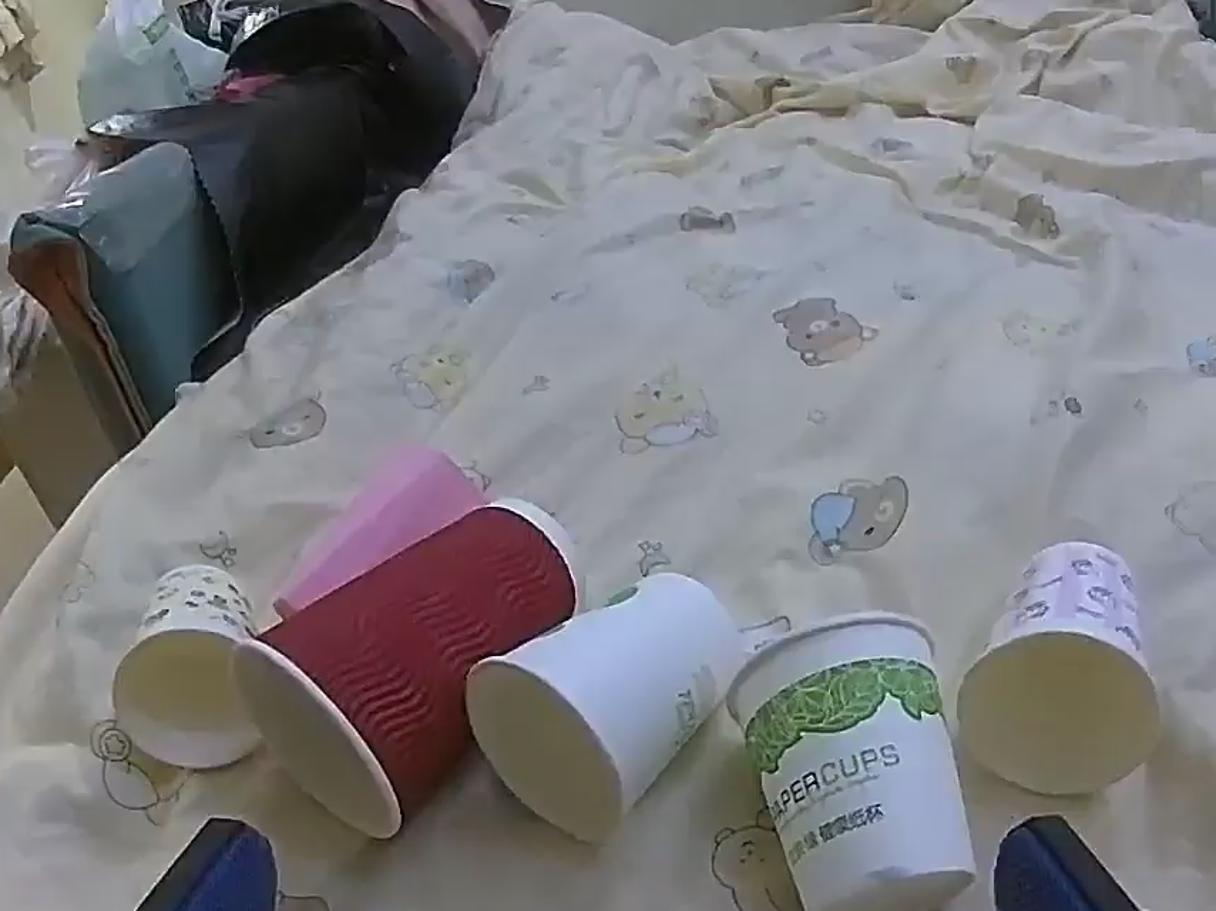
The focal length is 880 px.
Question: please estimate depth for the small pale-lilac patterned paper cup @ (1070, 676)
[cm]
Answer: Approx. 25.2 cm.

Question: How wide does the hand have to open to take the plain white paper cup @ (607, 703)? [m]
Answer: Approx. 0.059 m.

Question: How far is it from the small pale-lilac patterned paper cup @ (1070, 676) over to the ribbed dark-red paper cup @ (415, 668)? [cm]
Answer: Approx. 21.6 cm.

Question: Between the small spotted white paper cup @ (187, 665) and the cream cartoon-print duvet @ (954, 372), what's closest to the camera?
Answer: The small spotted white paper cup.

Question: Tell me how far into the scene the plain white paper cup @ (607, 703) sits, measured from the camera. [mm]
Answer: Approx. 262 mm.

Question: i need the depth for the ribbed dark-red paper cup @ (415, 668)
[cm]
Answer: Approx. 29.2 cm.

